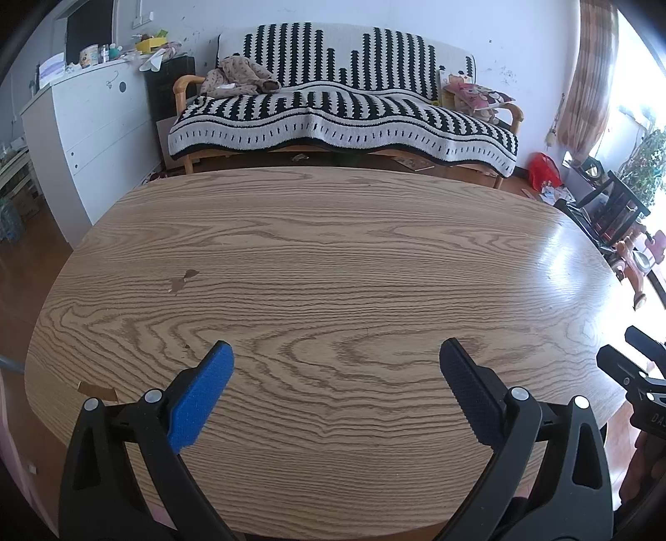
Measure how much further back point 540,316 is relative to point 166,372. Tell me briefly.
The gap is 66 millimetres.
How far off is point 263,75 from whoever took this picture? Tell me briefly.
Roughly 1029 millimetres.
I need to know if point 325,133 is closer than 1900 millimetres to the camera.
Yes.
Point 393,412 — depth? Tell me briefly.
Depth: 185 millimetres.
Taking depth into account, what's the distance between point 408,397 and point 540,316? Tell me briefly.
Approximately 226 millimetres.
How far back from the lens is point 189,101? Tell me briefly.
853 millimetres.
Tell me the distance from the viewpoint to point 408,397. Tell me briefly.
Close to 194 millimetres.
